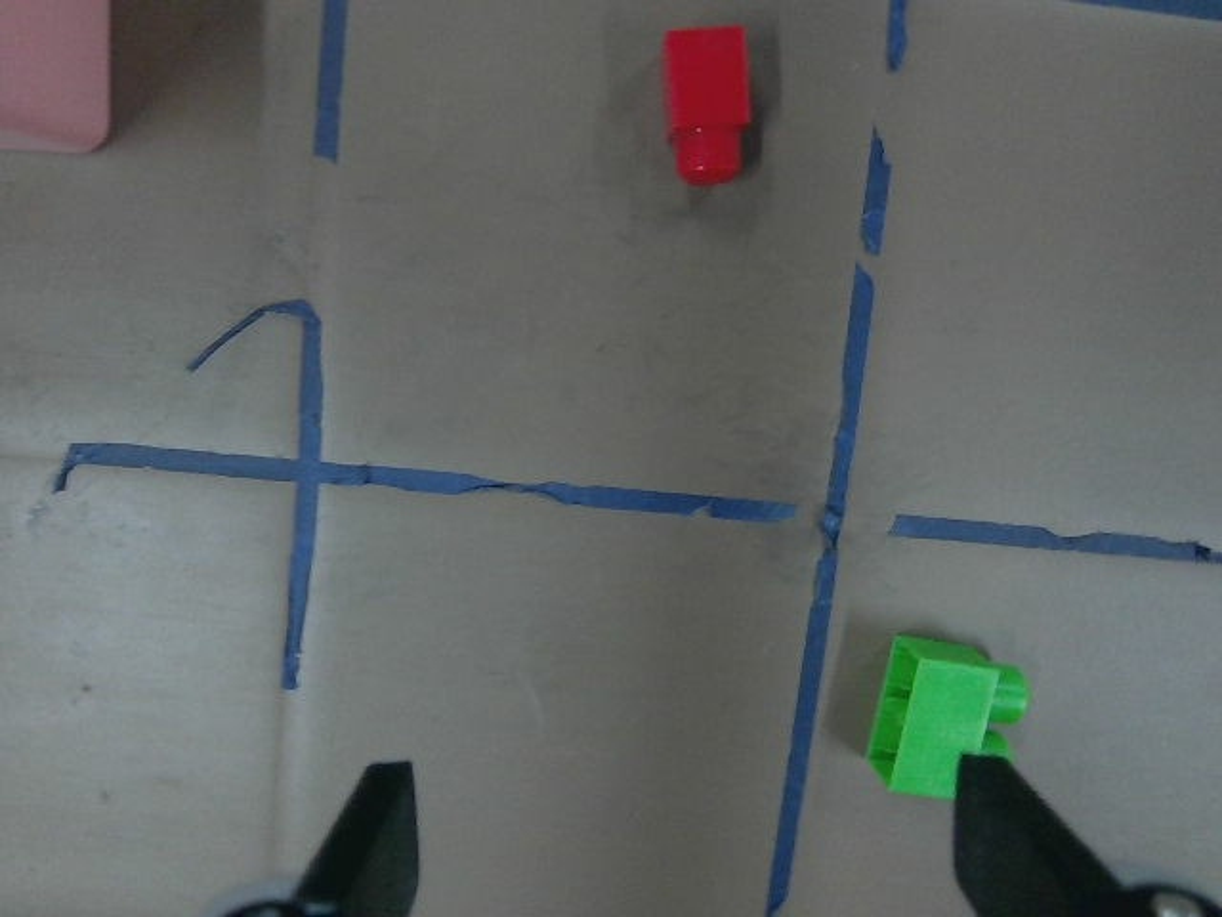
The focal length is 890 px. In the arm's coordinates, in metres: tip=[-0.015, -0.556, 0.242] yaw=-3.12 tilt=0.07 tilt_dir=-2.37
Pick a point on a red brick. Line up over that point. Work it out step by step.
Red brick: at (707, 96)
Going straight down, the gripper lands at: (617, 549)
Error right in the picture ≈ 0.038 m
Error up in the picture ≈ 0.187 m
Picture right, in the arm's axes = (cos(yaw), sin(yaw)) = (cos(-3.12), sin(-3.12)) = (-1.000, -0.022)
Picture up, in the arm's axes = (-sin(yaw), cos(yaw)) = (0.022, -1.000)
Move = error right × picture right + error up × picture up = 0.038 × (-1.000, -0.022) + 0.187 × (0.022, -1.000) = (-0.034, -0.188) m
Goal = tip + move = (-0.015, -0.556) + (-0.034, -0.188) = (-0.049, -0.744) m
Distance to move = √((-0.034)² + (-0.188)²) = 0.191 m
Lined up already (within 0.02 m)? 0.191 ≥ 0.02, so no
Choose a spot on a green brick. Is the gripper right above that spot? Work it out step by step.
Green brick: at (938, 719)
Going straight down, the gripper lands at: (617, 549)
Error right in the picture ≈ 0.137 m
Error up in the picture ≈ -0.074 m
Picture right, in the arm's axes = (cos(yaw), sin(yaw)) = (cos(-3.12), sin(-3.12)) = (-1.000, -0.022)
Picture up, in the arm's axes = (-sin(yaw), cos(yaw)) = (0.022, -1.000)
Move = error right × picture right + error up × picture up = 0.137 × (-1.000, -0.022) + (-0.074) × (0.022, -1.000) = (-0.139, 0.071) m
Goal = tip + move = (-0.015, -0.556) + (-0.139, 0.071) = (-0.154, -0.485) m
Distance to move = √((-0.139)² + 0.071²) = 0.156 m
Lined up (within 0.02 m)? 0.156 ≥ 0.02, so no
